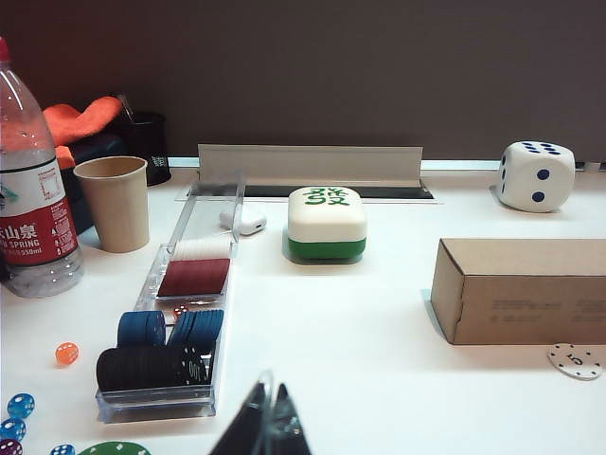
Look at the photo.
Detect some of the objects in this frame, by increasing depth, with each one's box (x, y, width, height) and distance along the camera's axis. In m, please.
1. blue die: [0, 418, 27, 24]; 0.274 m
2. black poker chip: [97, 345, 112, 46]; 0.280 m
3. blue die: [8, 393, 27, 26]; 0.290 m
4. black poker chip: [116, 311, 50, 36]; 0.314 m
5. black poker chip: [167, 310, 57, 44]; 0.314 m
6. orange die: [55, 342, 24, 23]; 0.329 m
7. brown cardboard box: [431, 239, 175, 105]; 0.336 m
8. white poker chip: [547, 343, 56, 37]; 0.338 m
9. orange die: [173, 304, 15, 19]; 0.378 m
10. plastic water bottle: [0, 37, 83, 261]; 0.391 m
11. brown paper cup: [74, 156, 75, 97]; 0.450 m
12. clear plastic chip tray: [96, 178, 148, 245]; 0.570 m
13. large white die: [496, 140, 79, 72]; 0.582 m
14. black mesh pen holder: [110, 112, 61, 74]; 0.657 m

